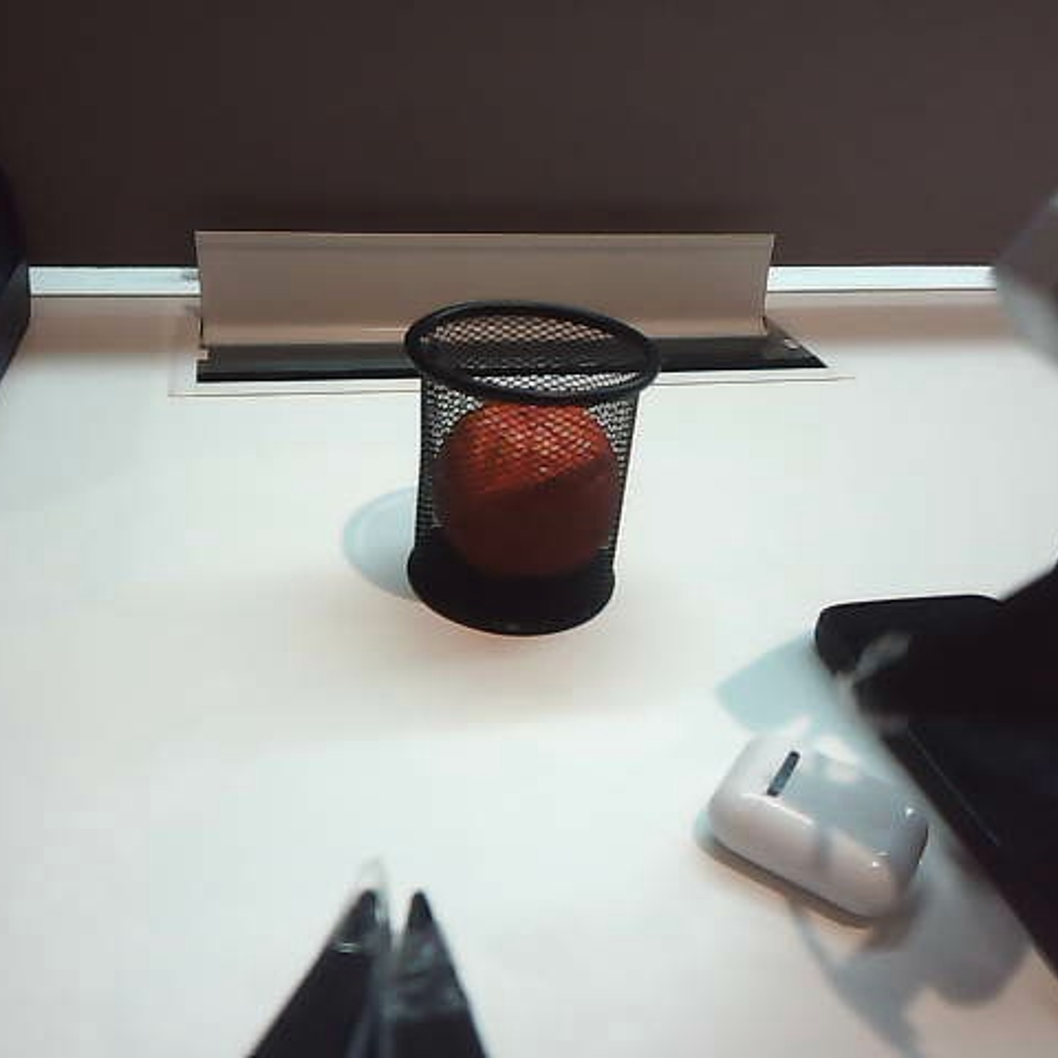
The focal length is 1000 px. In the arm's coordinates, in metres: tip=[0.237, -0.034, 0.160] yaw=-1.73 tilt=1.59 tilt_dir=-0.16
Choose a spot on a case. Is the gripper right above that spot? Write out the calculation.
Case: at (818, 821)
Going straight down, the gripper lands: below the picture
Error right in the picture: about 0.100 m
Error up in the picture: about 0.139 m
Picture right, in the arm's axes = (cos(yaw), sin(yaw)) = (cos(-1.73), sin(-1.73)) = (-0.159, -0.987)
Picture up, in the arm's axes = (-sin(yaw), cos(yaw)) = (0.987, -0.159)
Move = error right * picture right + error up * picture up = 0.100 * (-0.159, -0.987) + 0.139 * (0.987, -0.159) = (0.121, -0.121) m
Target = tip + move = (0.237, -0.034) + (0.121, -0.121) = (0.358, -0.155) m
Distance to move = sqrt(0.121^2 + (-0.121)^2) = 0.171 m
Lined up (within 0.02 m)? 0.171 >= 0.02, so no
